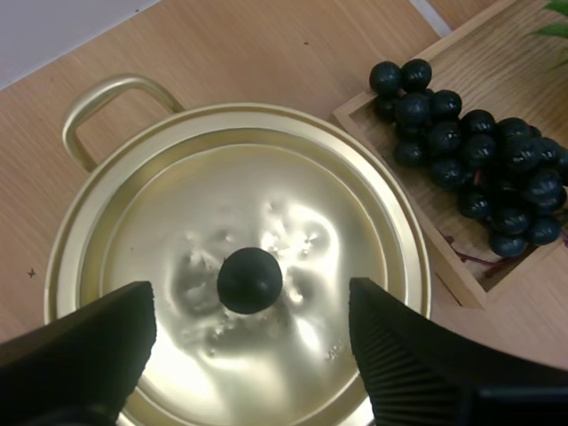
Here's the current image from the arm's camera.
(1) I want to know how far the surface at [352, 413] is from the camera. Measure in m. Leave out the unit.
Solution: 0.153
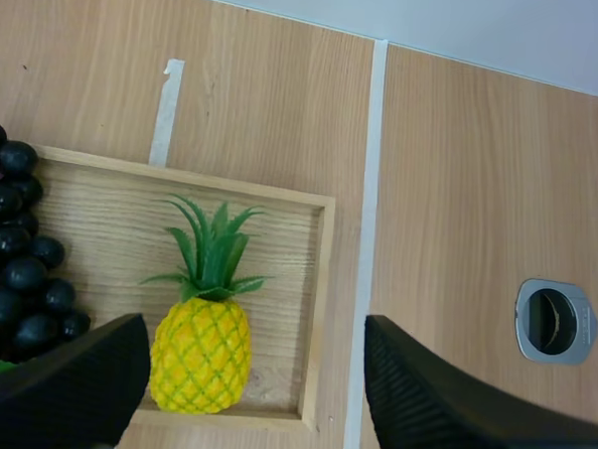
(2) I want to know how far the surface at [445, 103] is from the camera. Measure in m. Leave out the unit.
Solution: 0.342
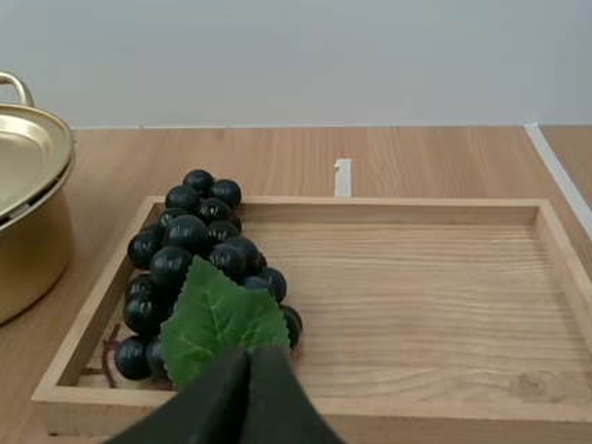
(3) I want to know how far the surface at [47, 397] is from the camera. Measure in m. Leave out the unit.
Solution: 0.234
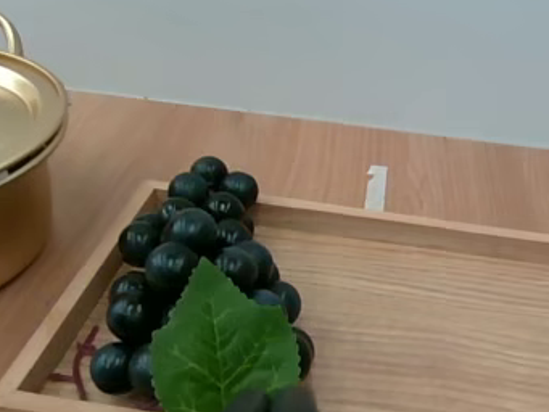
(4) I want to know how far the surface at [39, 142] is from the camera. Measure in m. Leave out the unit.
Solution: 0.294
